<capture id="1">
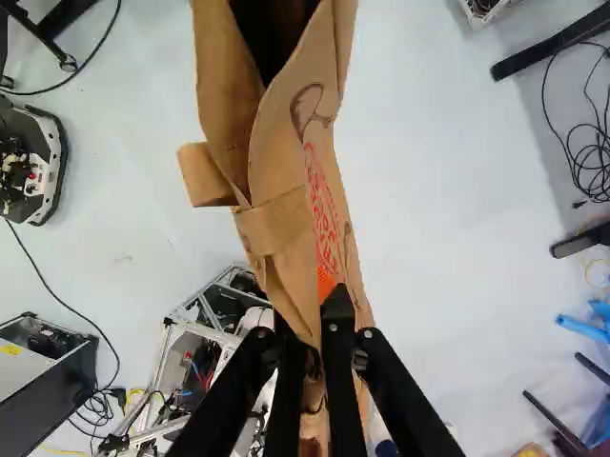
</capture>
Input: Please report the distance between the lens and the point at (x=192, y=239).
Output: 1.144 metres
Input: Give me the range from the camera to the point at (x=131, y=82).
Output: 1.001 metres
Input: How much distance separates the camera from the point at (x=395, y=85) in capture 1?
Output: 0.971 metres
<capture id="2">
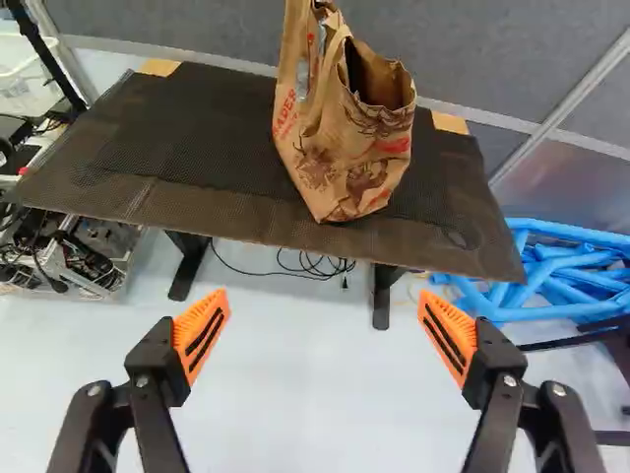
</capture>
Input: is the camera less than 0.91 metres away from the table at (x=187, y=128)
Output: yes
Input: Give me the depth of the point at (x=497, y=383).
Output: 0.102 metres
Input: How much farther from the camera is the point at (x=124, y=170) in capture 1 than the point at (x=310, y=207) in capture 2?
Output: 0.580 metres
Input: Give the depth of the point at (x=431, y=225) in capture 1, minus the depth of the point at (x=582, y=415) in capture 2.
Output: 1.006 metres
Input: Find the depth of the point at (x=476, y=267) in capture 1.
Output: 1.122 metres
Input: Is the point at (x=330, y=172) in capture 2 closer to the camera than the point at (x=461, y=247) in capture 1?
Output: yes
